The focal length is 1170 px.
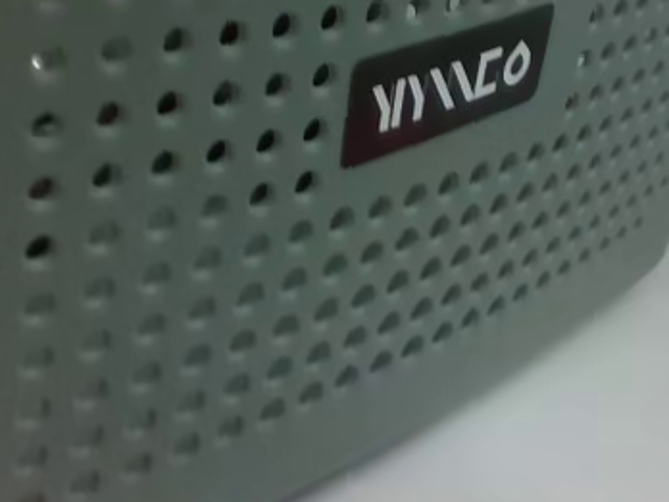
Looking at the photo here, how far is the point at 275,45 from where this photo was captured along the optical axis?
0.607 ft

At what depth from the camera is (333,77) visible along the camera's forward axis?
19.8 centimetres

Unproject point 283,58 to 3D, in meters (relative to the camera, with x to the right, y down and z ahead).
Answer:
(-0.008, -0.031, 0.188)

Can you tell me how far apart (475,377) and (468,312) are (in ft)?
0.083

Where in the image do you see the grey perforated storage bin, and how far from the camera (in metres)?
(220, 327), 0.210 metres

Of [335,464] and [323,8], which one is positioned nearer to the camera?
[323,8]

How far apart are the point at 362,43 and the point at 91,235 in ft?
0.186

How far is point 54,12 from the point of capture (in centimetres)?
15.6

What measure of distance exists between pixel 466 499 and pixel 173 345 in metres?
0.105

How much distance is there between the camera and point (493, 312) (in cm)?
28.4

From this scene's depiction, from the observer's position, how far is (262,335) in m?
0.220

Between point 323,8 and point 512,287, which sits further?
point 512,287

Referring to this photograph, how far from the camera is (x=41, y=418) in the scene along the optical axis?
7.60 inches

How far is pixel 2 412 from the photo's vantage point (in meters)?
0.186

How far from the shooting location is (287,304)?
22.0 cm

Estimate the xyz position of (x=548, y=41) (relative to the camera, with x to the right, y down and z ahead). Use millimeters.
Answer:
(44, -43, 241)

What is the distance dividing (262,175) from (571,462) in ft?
0.461

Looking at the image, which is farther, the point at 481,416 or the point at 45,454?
the point at 481,416
